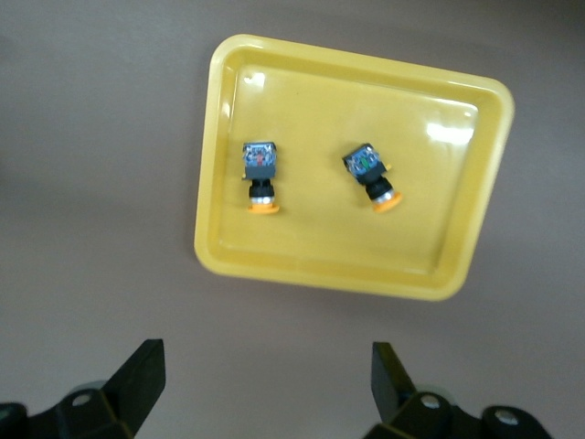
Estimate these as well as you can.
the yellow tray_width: 337 mm.
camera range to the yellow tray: 439 mm.
